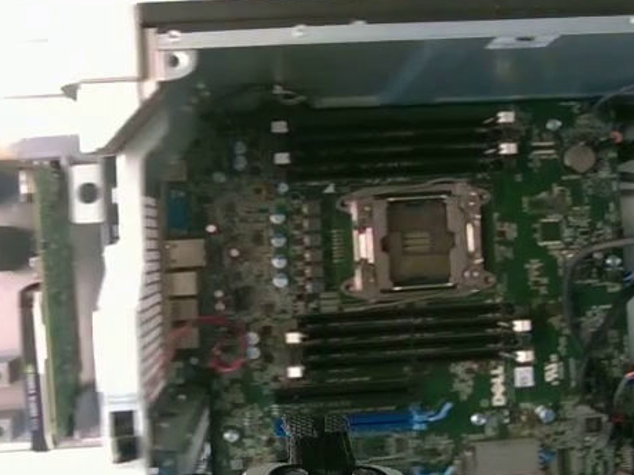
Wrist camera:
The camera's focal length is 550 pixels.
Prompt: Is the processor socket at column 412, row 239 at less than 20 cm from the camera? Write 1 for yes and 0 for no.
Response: 0

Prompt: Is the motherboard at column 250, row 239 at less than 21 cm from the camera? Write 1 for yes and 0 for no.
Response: 0

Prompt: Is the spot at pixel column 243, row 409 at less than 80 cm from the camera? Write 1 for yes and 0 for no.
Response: 1

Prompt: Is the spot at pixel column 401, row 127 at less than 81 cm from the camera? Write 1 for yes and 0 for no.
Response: 1

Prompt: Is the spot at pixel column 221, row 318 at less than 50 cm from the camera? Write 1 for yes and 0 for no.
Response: 1

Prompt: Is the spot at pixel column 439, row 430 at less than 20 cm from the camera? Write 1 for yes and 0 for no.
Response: 0

